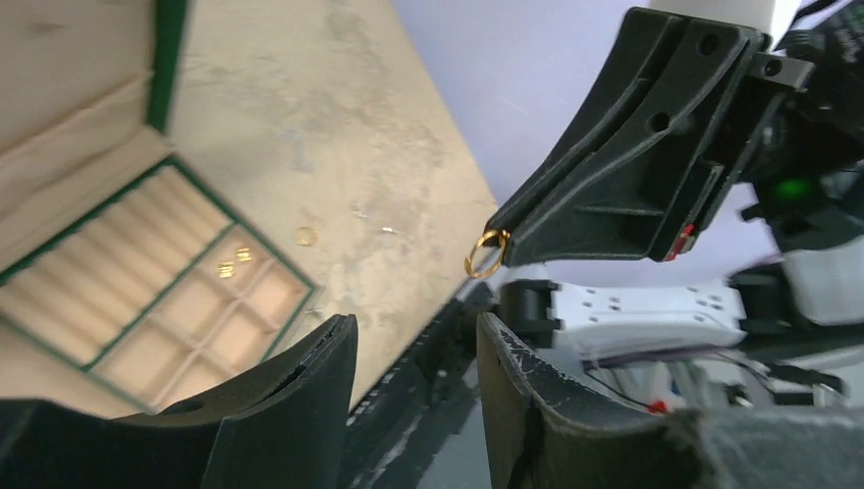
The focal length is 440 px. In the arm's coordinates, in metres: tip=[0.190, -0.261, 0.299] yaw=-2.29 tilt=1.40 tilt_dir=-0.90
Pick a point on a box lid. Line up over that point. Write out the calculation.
Box lid: at (88, 51)
Going straight down, the gripper lands at: (152, 406)
Error right in the picture: about -0.115 m
Error up in the picture: about 0.150 m
Picture right, in the arm's axes = (cos(yaw), sin(yaw)) = (cos(-2.29), sin(-2.29)) = (-0.659, -0.752)
Picture up, in the arm's axes = (-sin(yaw), cos(yaw)) = (0.752, -0.659)
Move = error right * picture right + error up * picture up = -0.115 * (-0.659, -0.752) + 0.150 * (0.752, -0.659) = (0.189, -0.012) m
Target = tip + move = (0.190, -0.261) + (0.189, -0.012) = (0.379, -0.273) m
Distance to move = sqrt(0.189^2 + (-0.012)^2) = 0.189 m
Already lined up (within 0.02 m)? 0.189 >= 0.02, so no
